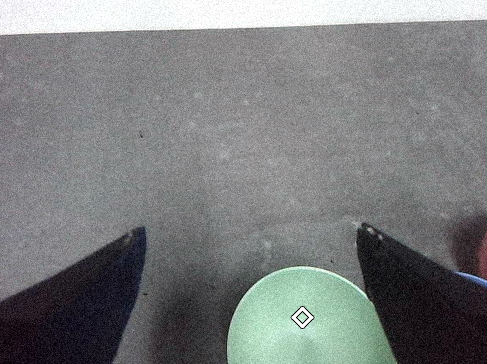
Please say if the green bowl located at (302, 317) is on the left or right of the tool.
Right
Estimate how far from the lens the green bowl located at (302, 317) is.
Approximately 415 mm
